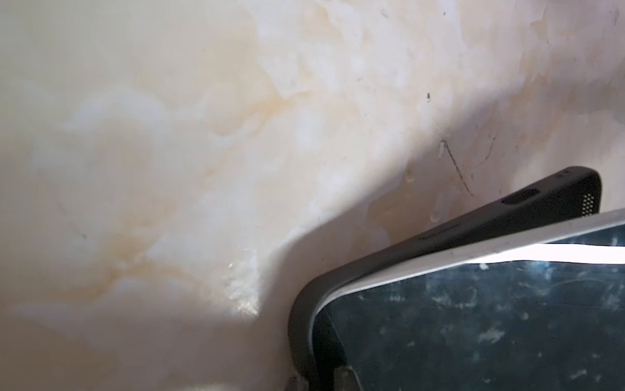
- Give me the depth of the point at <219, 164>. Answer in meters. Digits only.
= 0.084
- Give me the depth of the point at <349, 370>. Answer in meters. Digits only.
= 0.090
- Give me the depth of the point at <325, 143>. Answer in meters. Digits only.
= 0.104
